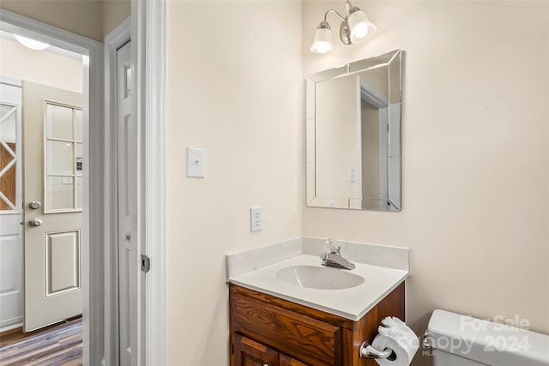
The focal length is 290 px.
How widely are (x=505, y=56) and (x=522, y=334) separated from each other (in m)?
1.00

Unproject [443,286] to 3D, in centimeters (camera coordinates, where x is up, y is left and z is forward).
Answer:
(-43, -70, 122)

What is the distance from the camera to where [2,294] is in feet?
7.66

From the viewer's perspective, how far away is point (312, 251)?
160 cm

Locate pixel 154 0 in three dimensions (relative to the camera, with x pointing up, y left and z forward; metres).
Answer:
(0.63, 0.41, 1.01)

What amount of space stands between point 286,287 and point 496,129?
0.99 meters

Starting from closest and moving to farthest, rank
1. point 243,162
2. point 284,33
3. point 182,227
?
point 182,227 → point 243,162 → point 284,33

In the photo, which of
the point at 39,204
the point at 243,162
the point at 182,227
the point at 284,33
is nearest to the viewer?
the point at 182,227

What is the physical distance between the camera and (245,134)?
1.31 metres

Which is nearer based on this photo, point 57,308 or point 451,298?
point 451,298

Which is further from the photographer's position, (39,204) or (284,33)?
(39,204)

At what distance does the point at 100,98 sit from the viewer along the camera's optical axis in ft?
5.95

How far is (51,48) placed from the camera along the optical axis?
7.70 feet

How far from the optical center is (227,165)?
122 cm

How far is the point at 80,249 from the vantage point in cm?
263

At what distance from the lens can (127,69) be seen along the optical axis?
1712 millimetres

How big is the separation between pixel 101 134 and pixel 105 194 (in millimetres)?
373

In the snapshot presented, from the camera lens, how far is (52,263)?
2471mm

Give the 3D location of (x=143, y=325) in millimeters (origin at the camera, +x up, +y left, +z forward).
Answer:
(-483, 444, 994)

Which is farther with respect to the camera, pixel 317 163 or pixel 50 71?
pixel 50 71

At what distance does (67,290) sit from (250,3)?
2710mm

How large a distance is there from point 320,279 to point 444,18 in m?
1.25

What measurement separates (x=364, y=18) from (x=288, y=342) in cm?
136
